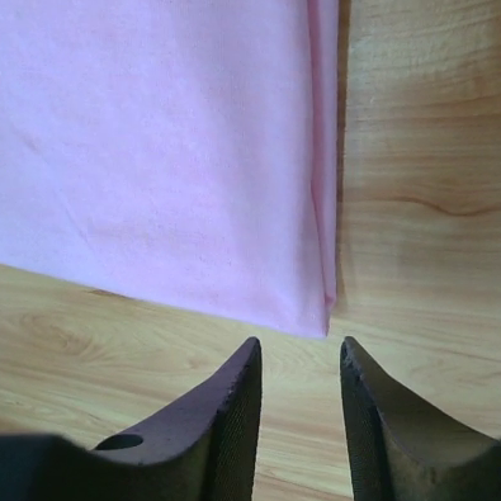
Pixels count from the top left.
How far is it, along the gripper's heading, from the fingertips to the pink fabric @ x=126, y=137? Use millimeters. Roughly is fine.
58 millimeters
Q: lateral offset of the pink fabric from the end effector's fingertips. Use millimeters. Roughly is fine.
left by 58 millimeters
